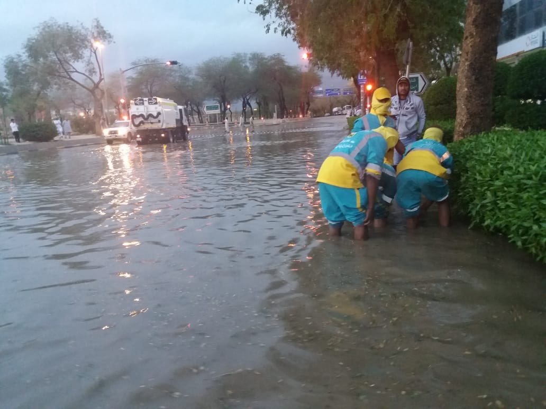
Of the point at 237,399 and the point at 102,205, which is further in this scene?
the point at 102,205

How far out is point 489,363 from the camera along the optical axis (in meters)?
3.12

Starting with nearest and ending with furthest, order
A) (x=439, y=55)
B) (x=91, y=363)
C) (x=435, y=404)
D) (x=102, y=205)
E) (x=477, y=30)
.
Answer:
(x=435, y=404)
(x=91, y=363)
(x=477, y=30)
(x=102, y=205)
(x=439, y=55)

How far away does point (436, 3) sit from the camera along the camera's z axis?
1462cm

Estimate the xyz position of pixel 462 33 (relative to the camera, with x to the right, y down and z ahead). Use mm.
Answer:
(5974, -5406, 16391)

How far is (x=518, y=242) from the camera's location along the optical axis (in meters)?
4.74

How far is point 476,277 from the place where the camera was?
4613mm

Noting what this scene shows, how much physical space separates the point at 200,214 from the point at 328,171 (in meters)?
2.92

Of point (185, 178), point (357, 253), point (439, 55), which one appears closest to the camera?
point (357, 253)

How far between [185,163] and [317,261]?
12.2m

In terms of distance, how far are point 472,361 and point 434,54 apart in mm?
19888

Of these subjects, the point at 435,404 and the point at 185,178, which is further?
the point at 185,178

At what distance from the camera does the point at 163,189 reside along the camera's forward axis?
10.8m

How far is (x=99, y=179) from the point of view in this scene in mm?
13328

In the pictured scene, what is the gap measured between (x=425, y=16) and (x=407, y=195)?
10.5 meters

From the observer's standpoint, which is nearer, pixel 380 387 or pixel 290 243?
pixel 380 387

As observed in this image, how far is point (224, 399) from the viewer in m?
2.92

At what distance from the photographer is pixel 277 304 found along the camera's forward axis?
4238 mm

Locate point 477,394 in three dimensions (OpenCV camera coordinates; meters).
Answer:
(1.11, 1.03, 2.81)

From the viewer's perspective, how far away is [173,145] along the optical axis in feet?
100

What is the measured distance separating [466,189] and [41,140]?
37.1 metres

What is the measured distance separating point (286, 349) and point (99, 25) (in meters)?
57.5

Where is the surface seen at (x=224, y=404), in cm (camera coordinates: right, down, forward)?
(-27, 111, 287)
